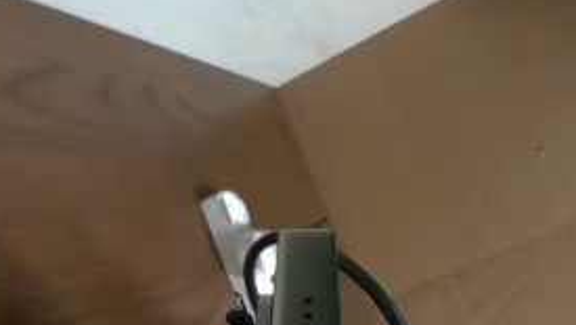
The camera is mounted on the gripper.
At what distance from the camera does point <124, 168> appear? Reply in plain English. -> The picture puts point <124, 168> at a depth of 26.4 inches.
Point <292, 93>: more than 100 inches from the lens or not? Answer yes or no. -> no
Is point <34, 78> at a shallower depth than point <227, 149>? Answer yes or no. -> yes
Length of the straight line joining point <124, 168> and point <292, 93>? Reply in plain English. -> The distance of point <124, 168> from point <292, 93> is about 23.2 inches.
Report the depth value at point <223, 112>. Reply in plain English. -> The camera is separated from point <223, 112> by 38.0 inches.
Camera-to-point <461, 319> range? Reply in plain English. -> The camera depth at point <461, 319> is 43.1 inches.
camera to point <42, 183> distance pls
Reply in plain English. -> The camera depth at point <42, 183> is 21.8 inches.
